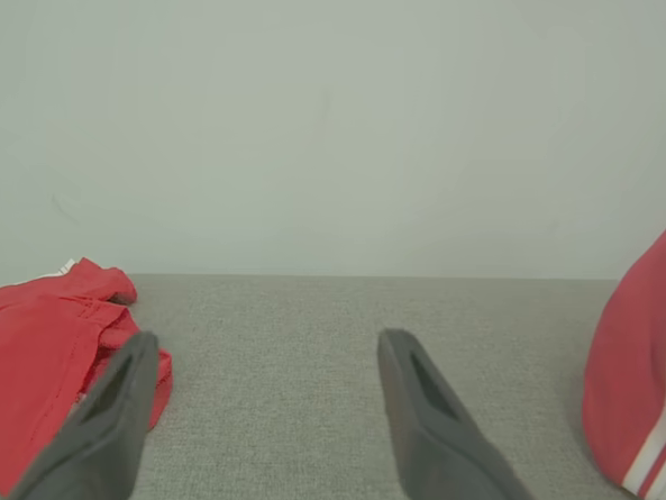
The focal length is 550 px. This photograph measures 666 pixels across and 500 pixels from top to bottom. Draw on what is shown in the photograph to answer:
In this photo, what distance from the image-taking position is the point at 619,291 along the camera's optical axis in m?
0.299

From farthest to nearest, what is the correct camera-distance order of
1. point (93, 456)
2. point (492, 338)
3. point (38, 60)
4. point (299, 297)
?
point (38, 60) → point (299, 297) → point (492, 338) → point (93, 456)

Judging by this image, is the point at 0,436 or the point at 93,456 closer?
the point at 93,456

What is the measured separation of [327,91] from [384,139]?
3.20 inches

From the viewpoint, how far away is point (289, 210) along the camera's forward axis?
2.146ft

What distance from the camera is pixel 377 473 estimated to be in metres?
0.261

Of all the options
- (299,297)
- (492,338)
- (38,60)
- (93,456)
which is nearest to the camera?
(93,456)

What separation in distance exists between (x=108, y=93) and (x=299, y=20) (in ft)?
0.722

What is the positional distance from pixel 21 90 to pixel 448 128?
0.474 meters

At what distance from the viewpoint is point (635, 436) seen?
0.271 m

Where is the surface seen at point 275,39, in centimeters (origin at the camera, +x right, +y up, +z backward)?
(-6.3, 21.7, -60.0)

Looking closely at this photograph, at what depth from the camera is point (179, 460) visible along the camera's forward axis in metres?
0.264

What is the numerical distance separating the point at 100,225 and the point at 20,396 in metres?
0.407

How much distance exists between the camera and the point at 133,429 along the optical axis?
83 mm

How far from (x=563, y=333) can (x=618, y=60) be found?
36.0 cm

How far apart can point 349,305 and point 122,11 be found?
1.321 feet

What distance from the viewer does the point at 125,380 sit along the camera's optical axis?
89 millimetres

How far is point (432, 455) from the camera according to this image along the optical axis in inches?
3.36

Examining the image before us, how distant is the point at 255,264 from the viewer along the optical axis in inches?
26.51

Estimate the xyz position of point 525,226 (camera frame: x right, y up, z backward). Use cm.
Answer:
(21.9, 2.5, -67.6)

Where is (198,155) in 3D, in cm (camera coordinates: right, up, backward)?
(-15.5, 10.7, -62.9)

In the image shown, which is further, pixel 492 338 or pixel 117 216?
pixel 117 216

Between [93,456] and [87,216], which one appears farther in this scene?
[87,216]
